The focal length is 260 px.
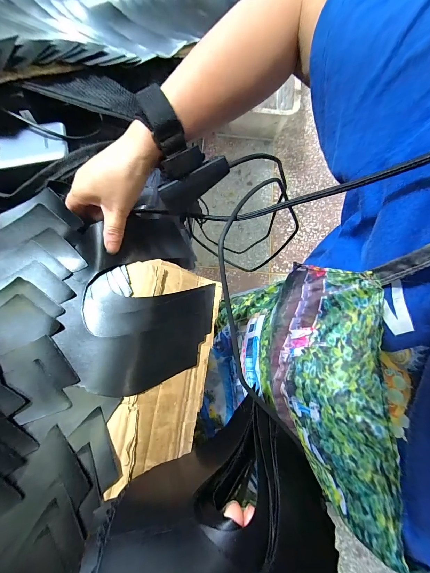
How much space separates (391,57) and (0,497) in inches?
17.32

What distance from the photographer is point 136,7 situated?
0.37 m

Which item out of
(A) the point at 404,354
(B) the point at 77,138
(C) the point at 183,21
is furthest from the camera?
(C) the point at 183,21

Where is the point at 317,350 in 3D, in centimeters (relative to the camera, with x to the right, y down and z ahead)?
(8.1, 5.1, 20.5)

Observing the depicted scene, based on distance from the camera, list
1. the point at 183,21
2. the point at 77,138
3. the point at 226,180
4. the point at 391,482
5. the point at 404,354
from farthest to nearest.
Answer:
1. the point at 226,180
2. the point at 183,21
3. the point at 77,138
4. the point at 404,354
5. the point at 391,482

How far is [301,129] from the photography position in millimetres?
1265

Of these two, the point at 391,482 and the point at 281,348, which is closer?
the point at 391,482

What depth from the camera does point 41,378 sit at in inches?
9.56

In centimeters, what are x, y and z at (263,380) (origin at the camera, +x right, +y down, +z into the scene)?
(6.1, 12.0, 32.6)

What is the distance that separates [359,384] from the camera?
0.17 m

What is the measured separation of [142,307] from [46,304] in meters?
0.10

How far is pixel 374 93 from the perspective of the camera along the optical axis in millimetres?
179

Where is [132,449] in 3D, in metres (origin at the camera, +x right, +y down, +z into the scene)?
(-0.077, 0.153, 0.242)

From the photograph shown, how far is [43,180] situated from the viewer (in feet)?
0.92

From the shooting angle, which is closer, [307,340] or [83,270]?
[307,340]

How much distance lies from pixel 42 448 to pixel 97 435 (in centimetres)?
4.9

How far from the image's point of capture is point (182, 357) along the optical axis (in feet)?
0.95

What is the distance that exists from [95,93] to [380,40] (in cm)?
29.7

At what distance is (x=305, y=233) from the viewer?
3.734ft

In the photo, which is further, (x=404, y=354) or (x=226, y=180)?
(x=226, y=180)

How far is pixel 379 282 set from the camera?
171 millimetres

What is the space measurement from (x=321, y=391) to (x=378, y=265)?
98 millimetres

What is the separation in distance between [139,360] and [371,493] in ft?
0.69
